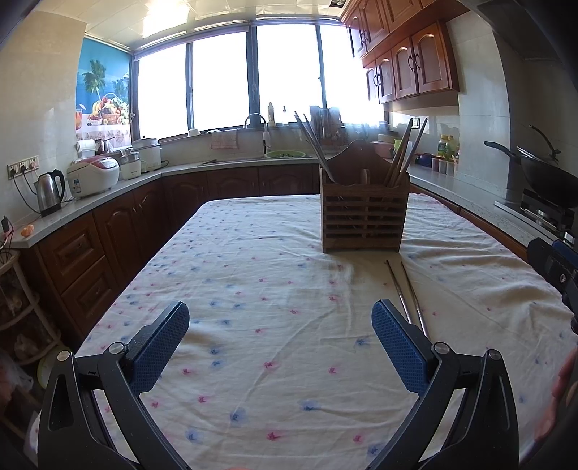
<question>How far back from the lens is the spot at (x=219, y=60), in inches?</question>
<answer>64.3 inches</answer>
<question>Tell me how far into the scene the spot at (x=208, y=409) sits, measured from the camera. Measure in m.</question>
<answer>0.134 meters</answer>
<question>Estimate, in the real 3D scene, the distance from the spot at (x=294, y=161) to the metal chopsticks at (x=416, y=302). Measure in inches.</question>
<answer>49.8 inches</answer>
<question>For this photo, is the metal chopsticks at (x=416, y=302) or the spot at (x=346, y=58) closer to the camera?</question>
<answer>The metal chopsticks at (x=416, y=302)</answer>
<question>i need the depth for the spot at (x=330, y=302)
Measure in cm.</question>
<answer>25.3 centimeters</answer>
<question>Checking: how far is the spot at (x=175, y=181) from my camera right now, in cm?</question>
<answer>141.2 centimeters</answer>
